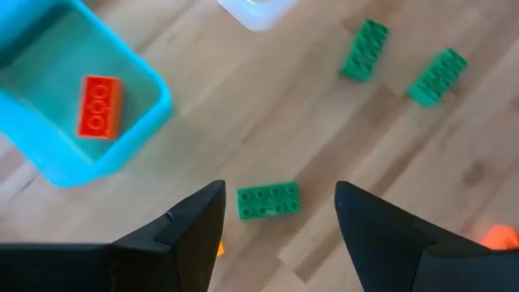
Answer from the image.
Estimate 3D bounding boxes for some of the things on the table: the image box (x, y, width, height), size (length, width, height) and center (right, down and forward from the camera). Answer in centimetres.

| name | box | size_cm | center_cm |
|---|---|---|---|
| orange plastic object | [78, 75, 44, 65] | [6.4, 3.7, 2.4] | [-16.5, -3.9, 27.9] |
| green toy brick | [407, 48, 61, 59] | [6.7, 3.4, 2.2] | [19.9, -7.6, 29.7] |

